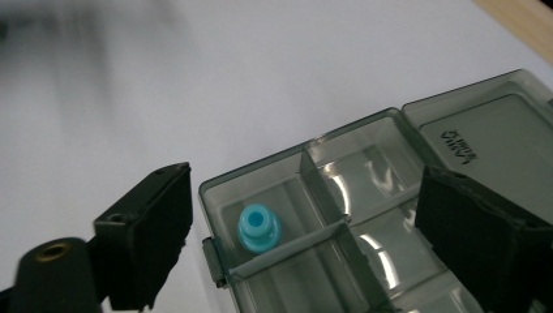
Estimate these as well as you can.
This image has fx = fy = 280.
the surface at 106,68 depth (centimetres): 25
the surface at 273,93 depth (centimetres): 24
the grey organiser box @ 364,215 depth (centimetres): 19
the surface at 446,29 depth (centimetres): 27
